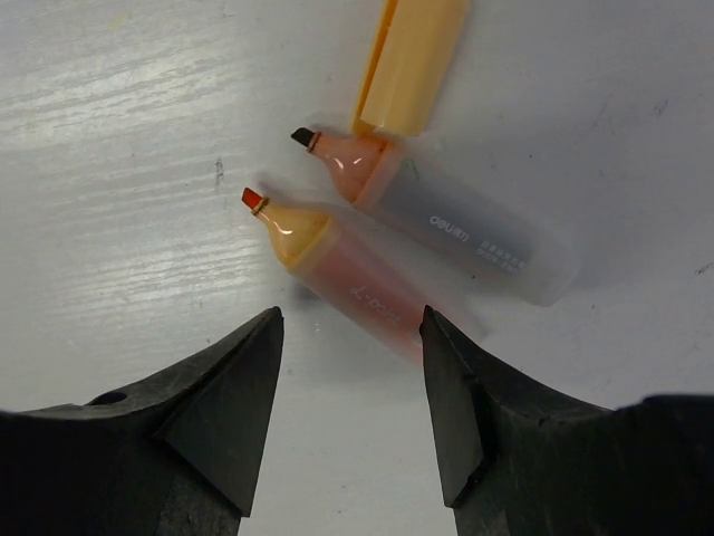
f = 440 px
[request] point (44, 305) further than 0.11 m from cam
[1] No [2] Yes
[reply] 2
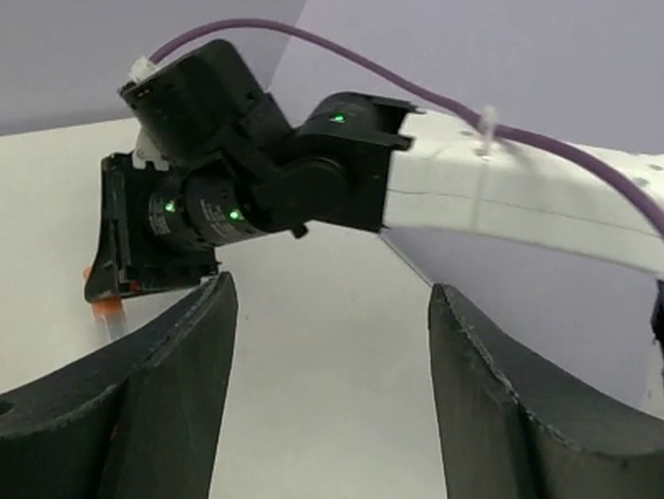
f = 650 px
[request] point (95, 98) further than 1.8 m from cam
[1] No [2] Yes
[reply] 1
